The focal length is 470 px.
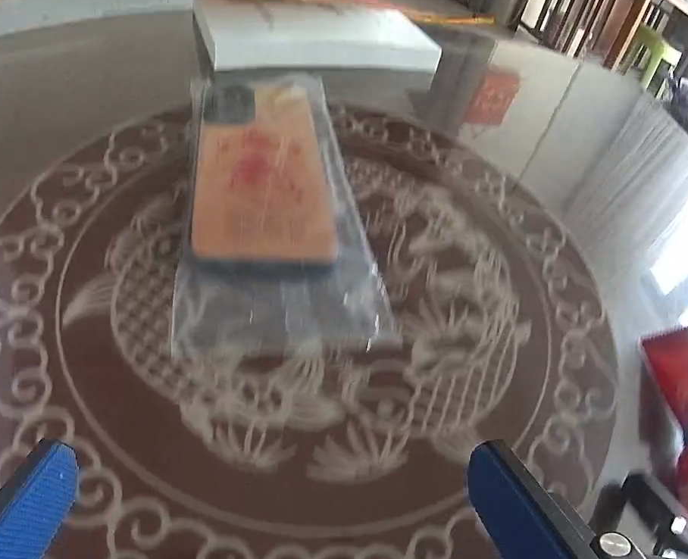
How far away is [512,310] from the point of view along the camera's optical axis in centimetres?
24.2

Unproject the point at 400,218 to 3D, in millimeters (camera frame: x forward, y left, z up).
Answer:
(263, -32, 34)

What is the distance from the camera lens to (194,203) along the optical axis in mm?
220

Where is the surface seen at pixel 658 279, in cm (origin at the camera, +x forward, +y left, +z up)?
(30.2, -24.5, 0.4)

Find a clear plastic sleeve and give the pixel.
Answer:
(264, 197)

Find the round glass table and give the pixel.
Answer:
[547, 208]

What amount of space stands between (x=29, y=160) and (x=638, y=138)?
0.594 metres

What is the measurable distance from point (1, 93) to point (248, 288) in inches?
10.68

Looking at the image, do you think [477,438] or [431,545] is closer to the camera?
[431,545]

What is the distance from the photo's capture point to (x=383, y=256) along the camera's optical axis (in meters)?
0.243

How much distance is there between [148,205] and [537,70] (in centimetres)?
47.1

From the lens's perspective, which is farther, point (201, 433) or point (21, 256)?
point (21, 256)

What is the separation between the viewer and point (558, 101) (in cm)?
44.0

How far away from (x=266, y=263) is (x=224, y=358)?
1.99 inches

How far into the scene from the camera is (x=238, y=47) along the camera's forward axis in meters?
0.324

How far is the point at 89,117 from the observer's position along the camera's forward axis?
0.870 feet

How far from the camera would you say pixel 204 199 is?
223mm

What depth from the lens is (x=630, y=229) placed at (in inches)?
12.97

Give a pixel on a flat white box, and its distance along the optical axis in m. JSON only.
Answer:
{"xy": [318, 39], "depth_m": 0.344}

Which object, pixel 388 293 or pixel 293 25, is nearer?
pixel 388 293
